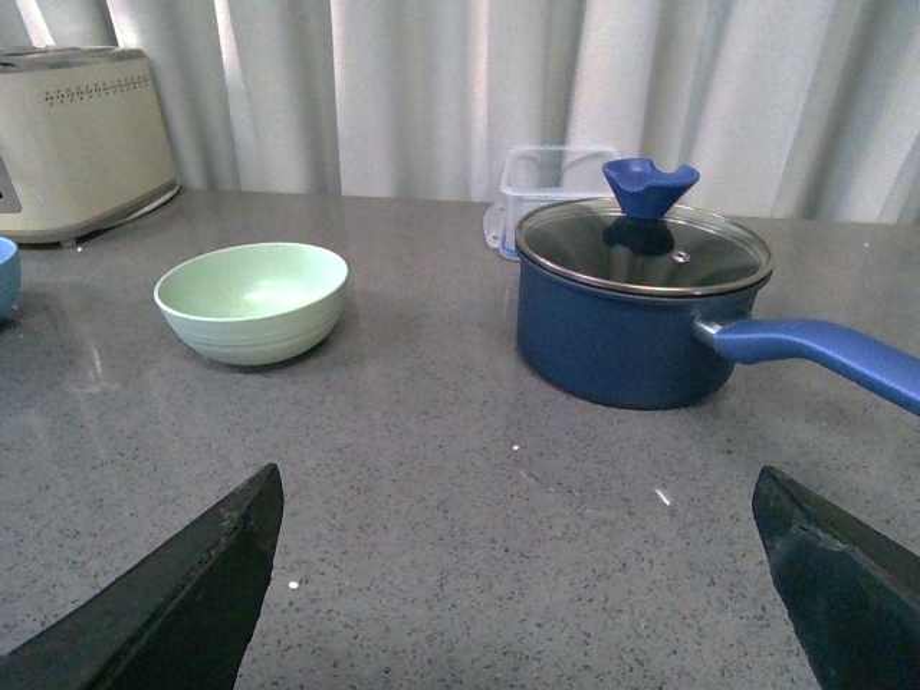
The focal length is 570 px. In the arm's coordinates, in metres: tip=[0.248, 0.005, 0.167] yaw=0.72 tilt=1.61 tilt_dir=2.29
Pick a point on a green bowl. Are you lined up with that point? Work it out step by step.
Green bowl: pixel (247, 302)
Going straight down, the gripper lands: below the picture
Offset right in the picture ~ -0.187 m
Offset up in the picture ~ 0.360 m
Picture right, in the arm's axes = (cos(yaw), sin(yaw)) = (cos(0.72), sin(0.72)) = (0.752, 0.659)
Picture up, in the arm's axes = (-sin(yaw), cos(yaw)) = (-0.659, 0.752)
Move = offset right * picture right + offset up * picture up = -0.187 * (0.752, 0.659) + 0.360 * (-0.659, 0.752) = (-0.378, 0.147) m
New position = tip + move = (0.248, 0.005) + (-0.378, 0.147) = (-0.130, 0.152) m
Length of the move = sqrt((-0.378)**2 + 0.147**2) = 0.406 m
Lined up (within 0.02 m)? 0.406 >= 0.02, so no
